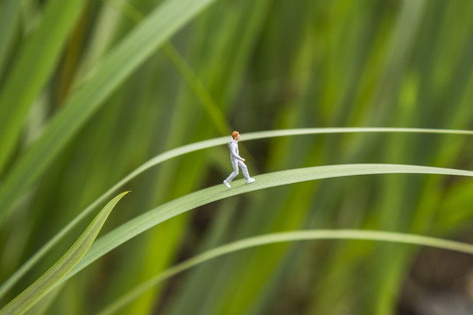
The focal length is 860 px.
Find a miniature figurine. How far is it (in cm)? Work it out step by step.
Pixel: (236, 161)
Edge pixels: (233, 131), (246, 183)
Size in the image = √((246 - 233)² + (183 - 131)²) = 54 px
Actual size ≈ 1.9 cm
Depth = focal length · actual size / size in the image = 860 · 1.9 / 54 = 30.3 cm
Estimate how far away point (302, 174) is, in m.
0.29
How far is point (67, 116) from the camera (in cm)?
37.4
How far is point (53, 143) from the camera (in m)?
0.38
